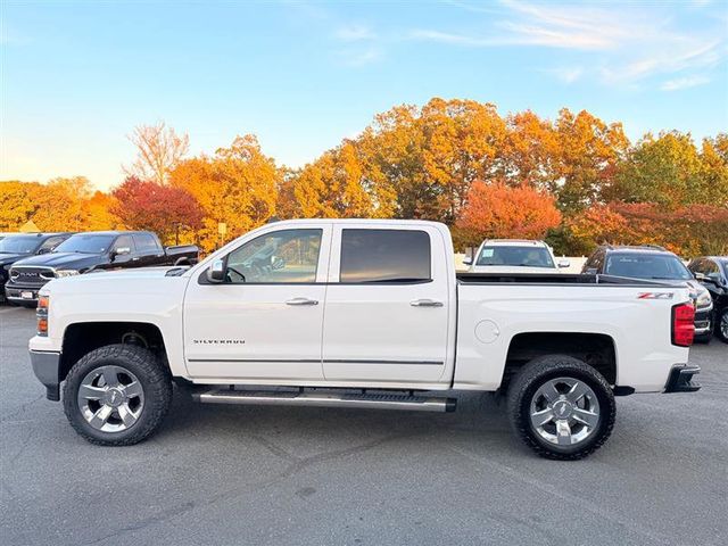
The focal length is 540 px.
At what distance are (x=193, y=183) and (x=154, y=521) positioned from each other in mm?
29104

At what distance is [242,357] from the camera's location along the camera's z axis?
4.46 meters

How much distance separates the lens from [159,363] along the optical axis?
15.6ft

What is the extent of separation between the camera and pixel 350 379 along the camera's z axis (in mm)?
4461

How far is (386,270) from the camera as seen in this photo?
177 inches

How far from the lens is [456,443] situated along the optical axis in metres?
4.71

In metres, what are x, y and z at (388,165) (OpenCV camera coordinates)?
(1.84, -8.08, 40.66)

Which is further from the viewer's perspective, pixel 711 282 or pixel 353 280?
pixel 711 282

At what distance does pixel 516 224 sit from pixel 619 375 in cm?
2360

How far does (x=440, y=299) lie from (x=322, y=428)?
1722mm

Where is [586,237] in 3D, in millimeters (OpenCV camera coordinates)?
(10625, -1712, 25844)

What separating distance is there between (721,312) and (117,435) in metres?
9.81

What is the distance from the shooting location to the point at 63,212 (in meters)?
47.9

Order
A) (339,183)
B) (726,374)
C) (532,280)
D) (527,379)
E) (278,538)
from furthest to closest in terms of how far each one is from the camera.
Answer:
(339,183) → (726,374) → (532,280) → (527,379) → (278,538)

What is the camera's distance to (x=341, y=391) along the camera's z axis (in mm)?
4543

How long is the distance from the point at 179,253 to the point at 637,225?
60.8 feet

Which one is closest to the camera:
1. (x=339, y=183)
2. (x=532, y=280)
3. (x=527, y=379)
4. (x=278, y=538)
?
(x=278, y=538)

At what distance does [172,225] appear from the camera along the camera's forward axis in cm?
2828

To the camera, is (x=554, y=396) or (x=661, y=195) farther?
(x=661, y=195)

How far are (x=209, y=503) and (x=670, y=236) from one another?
22.8 meters

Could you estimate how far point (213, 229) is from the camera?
30.0m

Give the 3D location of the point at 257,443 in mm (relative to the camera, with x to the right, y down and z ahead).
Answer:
(-912, 1458, 4637)
